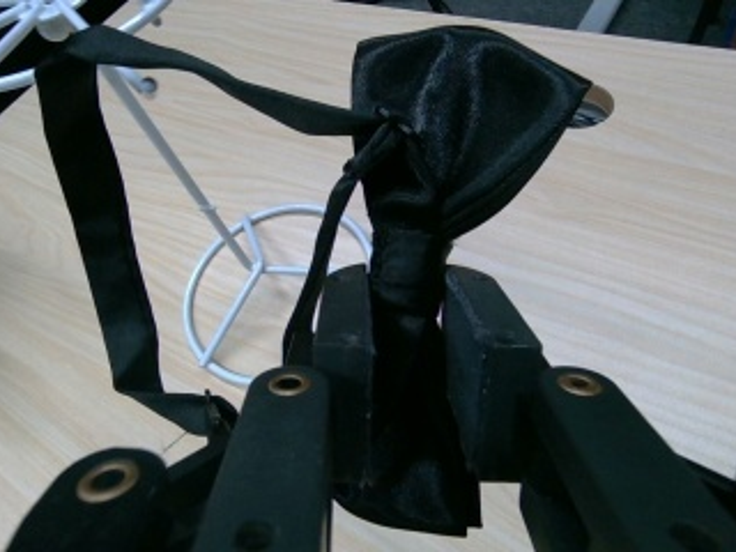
Pixel <1, 150> or pixel <589, 378>, which one's closer? Answer in JSON.
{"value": "pixel <589, 378>"}
Pixel <688, 343> or pixel <47, 320>, which one's closer? Answer in JSON.
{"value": "pixel <688, 343>"}
Pixel <196, 500> or pixel <72, 235>, which one's closer? Answer in JSON.
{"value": "pixel <196, 500>"}
In this image, is pixel <658, 221> over 39 centimetres away from the camera? Answer in JSON.
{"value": false}
Straight-line distance, pixel <1, 150> to pixel <72, 235> (centimeters)? Answer in JSON.
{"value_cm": 17.7}
